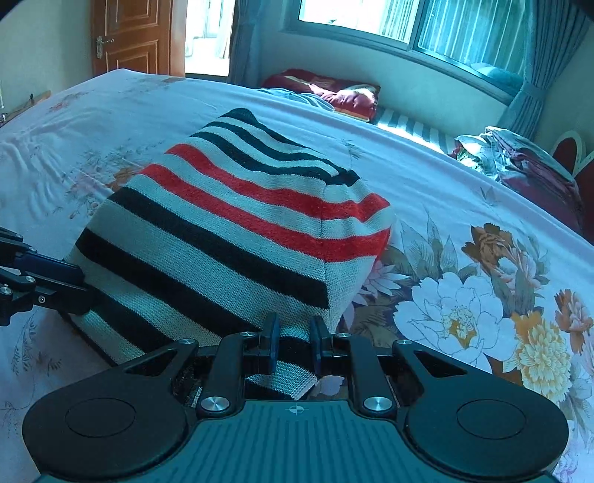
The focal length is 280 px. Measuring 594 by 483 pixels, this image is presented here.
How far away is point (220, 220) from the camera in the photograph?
0.200 m

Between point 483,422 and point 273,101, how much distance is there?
0.578 meters

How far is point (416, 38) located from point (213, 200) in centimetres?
192.2

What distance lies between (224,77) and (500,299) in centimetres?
324.1

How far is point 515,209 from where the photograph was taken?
0.365 m

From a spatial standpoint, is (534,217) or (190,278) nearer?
(190,278)

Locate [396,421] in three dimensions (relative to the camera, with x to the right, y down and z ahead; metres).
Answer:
(0.022, 0.037, 0.052)

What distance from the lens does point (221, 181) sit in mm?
230

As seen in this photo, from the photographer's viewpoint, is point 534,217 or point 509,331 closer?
point 509,331

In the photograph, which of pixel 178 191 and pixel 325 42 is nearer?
pixel 178 191

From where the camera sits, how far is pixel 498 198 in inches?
14.83

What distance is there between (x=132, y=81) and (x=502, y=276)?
923 millimetres

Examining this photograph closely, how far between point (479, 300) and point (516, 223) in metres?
0.220

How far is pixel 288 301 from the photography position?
0.554ft

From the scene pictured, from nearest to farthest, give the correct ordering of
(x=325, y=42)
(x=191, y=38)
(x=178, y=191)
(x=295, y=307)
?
(x=295, y=307), (x=178, y=191), (x=325, y=42), (x=191, y=38)

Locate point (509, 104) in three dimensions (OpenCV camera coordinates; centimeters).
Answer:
(138.3, -98.8, 119.5)

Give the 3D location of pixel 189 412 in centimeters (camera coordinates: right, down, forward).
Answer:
(-2.5, 3.6, 5.4)

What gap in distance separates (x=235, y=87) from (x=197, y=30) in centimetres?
399.9

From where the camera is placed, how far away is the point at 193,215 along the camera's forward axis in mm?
198

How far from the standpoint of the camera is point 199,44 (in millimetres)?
2934

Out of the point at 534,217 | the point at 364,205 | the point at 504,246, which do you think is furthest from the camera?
the point at 534,217

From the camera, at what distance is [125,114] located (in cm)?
41.5

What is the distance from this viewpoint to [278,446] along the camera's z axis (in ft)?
0.148
